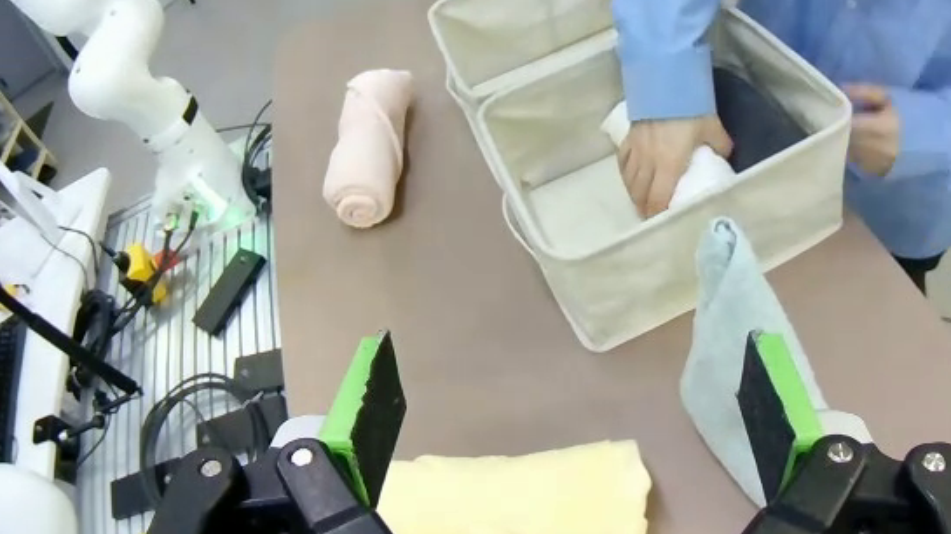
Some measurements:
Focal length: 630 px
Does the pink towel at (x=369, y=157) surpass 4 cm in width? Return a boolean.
true

